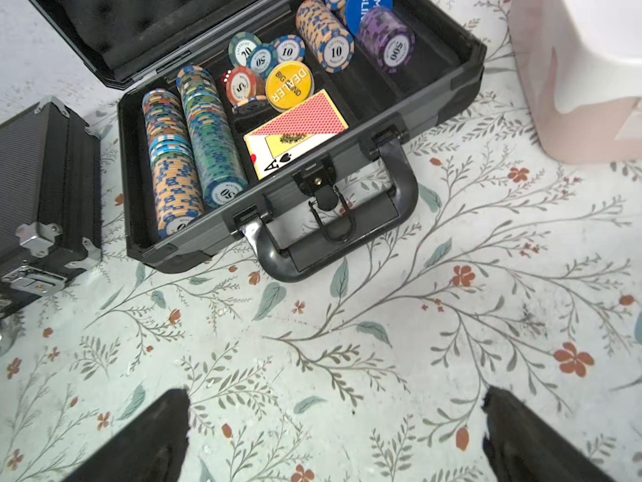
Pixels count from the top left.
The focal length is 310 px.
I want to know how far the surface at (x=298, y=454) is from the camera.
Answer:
The depth is 20.6 centimetres.
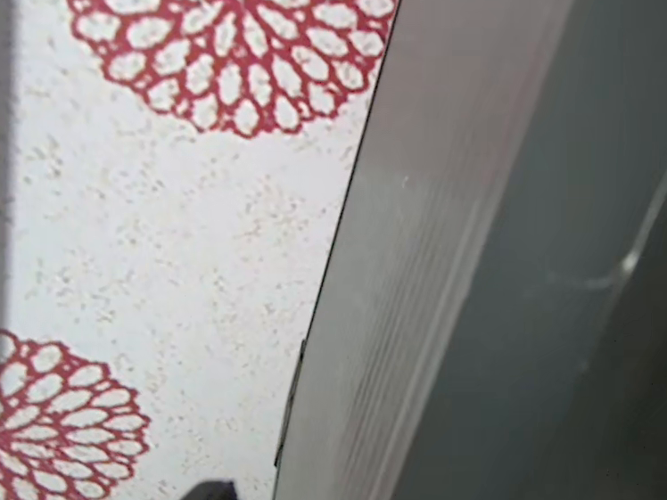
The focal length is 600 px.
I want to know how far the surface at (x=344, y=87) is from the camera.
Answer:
The depth is 37.5 centimetres.
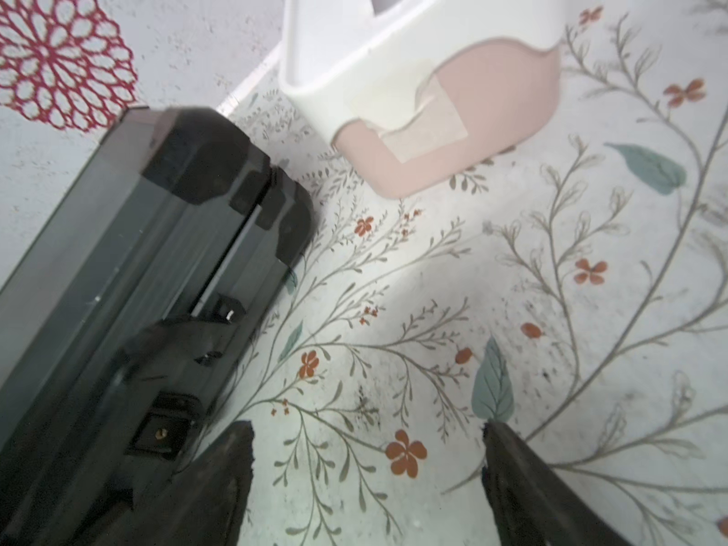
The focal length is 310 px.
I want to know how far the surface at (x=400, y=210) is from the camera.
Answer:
The depth is 19.5 centimetres.
